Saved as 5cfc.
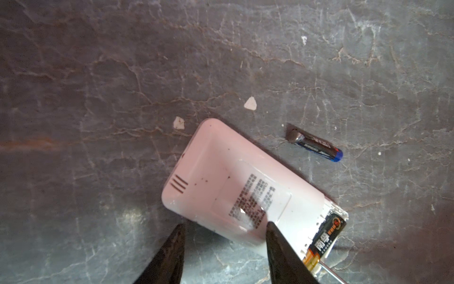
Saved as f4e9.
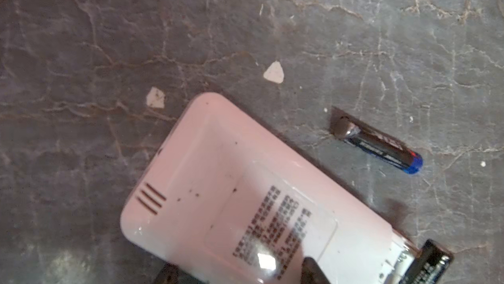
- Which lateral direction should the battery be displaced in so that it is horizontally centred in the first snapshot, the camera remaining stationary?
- Left.
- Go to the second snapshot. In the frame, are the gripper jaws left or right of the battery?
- Left.
